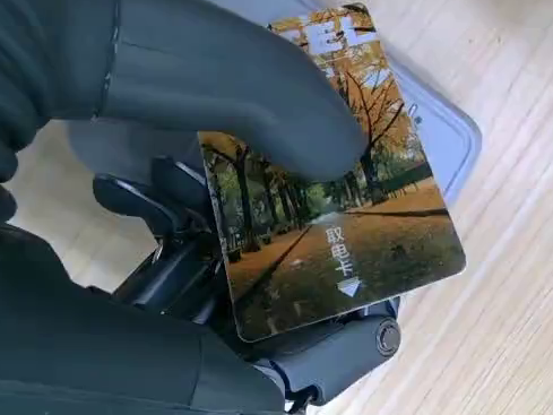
depth offset the point at (502, 330) relative to the card at (357, 241) (inches) = 3.4
sensor-to-point at (43, 167) distance (inches) = 6.9
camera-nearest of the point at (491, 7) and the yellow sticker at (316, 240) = not found
